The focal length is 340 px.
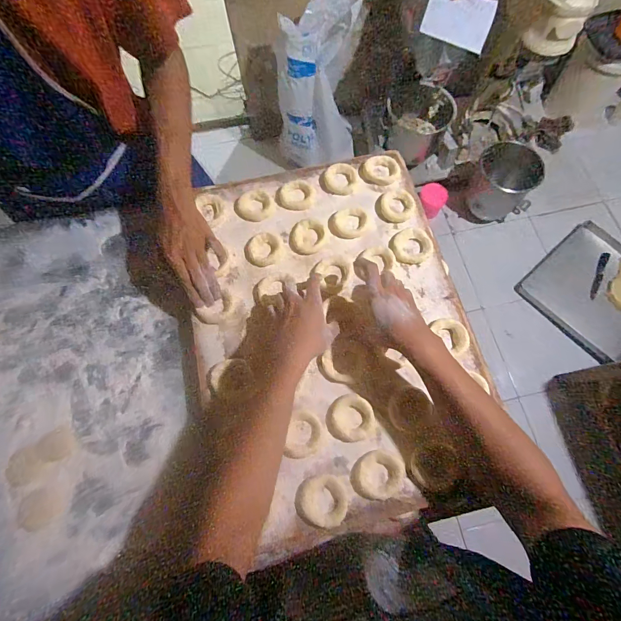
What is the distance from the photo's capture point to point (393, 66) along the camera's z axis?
58.11 inches

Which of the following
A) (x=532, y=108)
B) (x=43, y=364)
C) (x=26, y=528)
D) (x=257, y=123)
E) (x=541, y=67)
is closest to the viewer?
(x=26, y=528)

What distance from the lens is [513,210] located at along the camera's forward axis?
1.569 metres

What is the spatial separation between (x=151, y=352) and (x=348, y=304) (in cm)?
33.2

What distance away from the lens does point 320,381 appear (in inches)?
20.70

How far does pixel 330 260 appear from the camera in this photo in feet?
1.881

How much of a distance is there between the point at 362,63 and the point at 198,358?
5.207 feet

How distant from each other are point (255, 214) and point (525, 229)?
1622mm

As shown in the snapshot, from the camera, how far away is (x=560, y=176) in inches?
59.55

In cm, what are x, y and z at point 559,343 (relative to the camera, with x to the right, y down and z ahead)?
(113.2, 15.0, 152.5)

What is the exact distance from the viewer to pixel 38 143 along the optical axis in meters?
0.584

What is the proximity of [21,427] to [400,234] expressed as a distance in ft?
2.178

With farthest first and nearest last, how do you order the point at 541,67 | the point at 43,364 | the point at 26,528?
the point at 541,67 → the point at 43,364 → the point at 26,528

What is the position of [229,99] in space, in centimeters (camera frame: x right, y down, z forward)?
(-45.0, -117.5, 194.5)

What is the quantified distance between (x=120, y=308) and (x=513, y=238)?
5.845 ft

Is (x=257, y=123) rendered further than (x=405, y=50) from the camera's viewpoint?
Yes

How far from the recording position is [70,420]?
21.14 inches

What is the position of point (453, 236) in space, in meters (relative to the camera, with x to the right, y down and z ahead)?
(0.724, -0.373, 1.723)

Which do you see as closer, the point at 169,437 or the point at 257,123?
the point at 169,437

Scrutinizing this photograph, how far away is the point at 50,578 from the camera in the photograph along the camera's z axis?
462 mm

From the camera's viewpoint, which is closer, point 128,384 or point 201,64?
point 128,384

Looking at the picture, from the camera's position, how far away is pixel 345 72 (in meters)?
1.595

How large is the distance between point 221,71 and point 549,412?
7.524 ft
